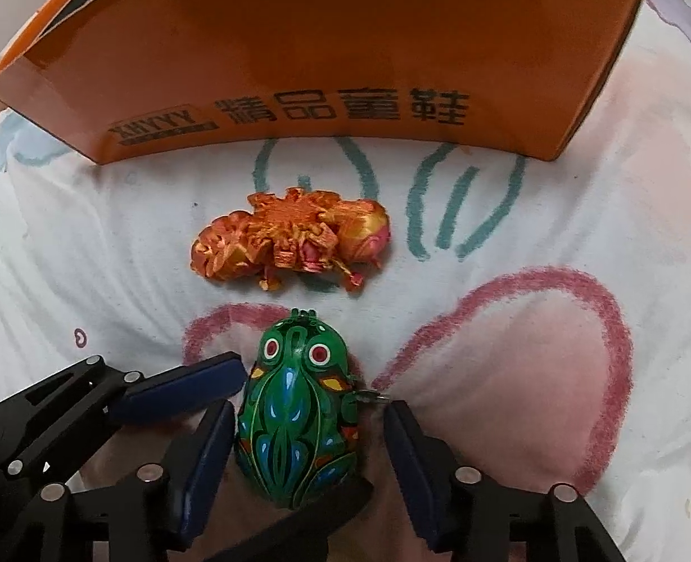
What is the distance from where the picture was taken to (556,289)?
0.314ft

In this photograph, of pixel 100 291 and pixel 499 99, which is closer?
pixel 499 99

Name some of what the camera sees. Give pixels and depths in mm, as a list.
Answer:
- orange box (333, 41): 77 mm

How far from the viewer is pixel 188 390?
10.8 cm

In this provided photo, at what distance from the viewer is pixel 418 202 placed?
0.113 meters

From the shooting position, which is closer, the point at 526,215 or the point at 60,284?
the point at 526,215

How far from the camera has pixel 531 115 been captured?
0.090 meters

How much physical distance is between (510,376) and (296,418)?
0.067m

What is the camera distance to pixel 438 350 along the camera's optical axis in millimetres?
105

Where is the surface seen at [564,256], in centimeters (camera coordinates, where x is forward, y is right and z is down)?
(9.6, 7.1, -1.0)

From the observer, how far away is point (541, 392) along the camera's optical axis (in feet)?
0.303

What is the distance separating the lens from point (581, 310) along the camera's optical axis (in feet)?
0.301

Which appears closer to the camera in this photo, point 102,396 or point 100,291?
point 102,396

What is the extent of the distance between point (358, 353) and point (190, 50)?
0.108 m

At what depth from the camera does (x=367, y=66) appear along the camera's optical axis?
0.279 feet

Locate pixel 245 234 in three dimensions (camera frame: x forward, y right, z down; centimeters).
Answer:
(10.3, -3.0, -1.5)

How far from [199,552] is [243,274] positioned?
12.0 cm

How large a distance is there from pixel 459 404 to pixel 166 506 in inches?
3.46
